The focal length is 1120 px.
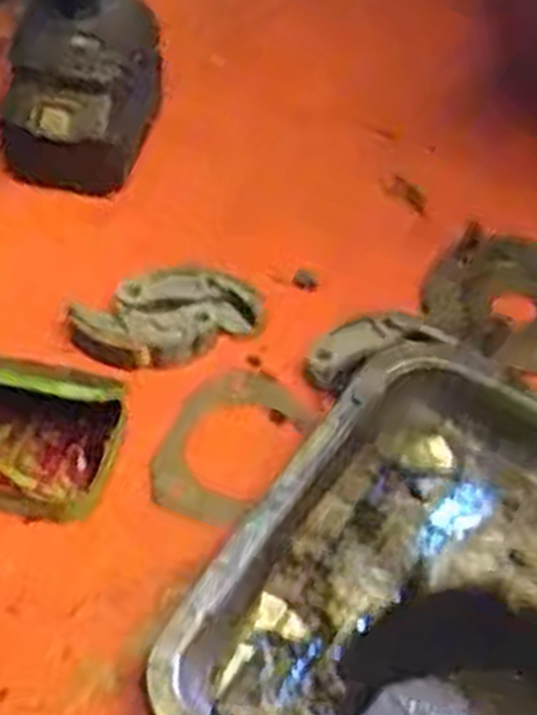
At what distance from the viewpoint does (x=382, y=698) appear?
0.477 m

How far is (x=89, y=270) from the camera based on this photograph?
696mm

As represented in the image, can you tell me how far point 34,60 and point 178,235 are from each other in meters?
0.135

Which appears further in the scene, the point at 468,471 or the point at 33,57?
the point at 33,57

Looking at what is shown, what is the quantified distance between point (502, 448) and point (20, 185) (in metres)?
0.358

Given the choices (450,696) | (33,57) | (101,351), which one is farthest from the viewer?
(33,57)

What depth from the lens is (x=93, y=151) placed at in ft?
2.310

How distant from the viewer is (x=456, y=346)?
63.5 cm

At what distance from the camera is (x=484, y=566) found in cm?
55.1

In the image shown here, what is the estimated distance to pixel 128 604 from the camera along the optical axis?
1.749ft

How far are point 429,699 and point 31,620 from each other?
19.1cm

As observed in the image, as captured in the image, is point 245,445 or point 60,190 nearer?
point 245,445

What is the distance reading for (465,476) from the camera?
1.909ft

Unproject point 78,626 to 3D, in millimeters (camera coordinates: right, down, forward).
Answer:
(-91, 128, 524)

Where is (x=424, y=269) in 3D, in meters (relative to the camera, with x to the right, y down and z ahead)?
(0.094, -0.052, 0.689)

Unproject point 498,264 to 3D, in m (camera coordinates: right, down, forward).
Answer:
(0.137, -0.054, 0.680)

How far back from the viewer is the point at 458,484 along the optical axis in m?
0.580

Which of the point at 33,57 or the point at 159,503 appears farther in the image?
the point at 33,57

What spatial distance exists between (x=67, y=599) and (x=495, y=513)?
0.220 metres

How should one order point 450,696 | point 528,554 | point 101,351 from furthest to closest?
point 101,351 → point 528,554 → point 450,696

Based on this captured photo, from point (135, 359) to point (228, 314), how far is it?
0.062 m

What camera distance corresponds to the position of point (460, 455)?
23.15 inches

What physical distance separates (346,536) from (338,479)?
0.029 meters
